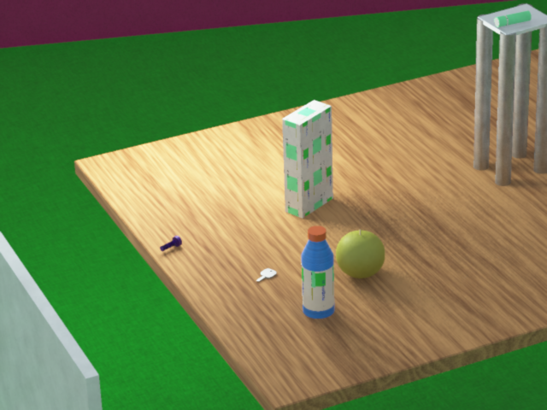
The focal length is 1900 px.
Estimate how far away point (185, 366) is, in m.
4.353
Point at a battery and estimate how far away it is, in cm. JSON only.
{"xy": [513, 19], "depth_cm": 337.8}
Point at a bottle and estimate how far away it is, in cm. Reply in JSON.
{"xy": [317, 275], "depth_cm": 309.8}
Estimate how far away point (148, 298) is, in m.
4.609
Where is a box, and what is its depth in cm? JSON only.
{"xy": [308, 158], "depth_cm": 338.1}
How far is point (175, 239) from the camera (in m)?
3.347
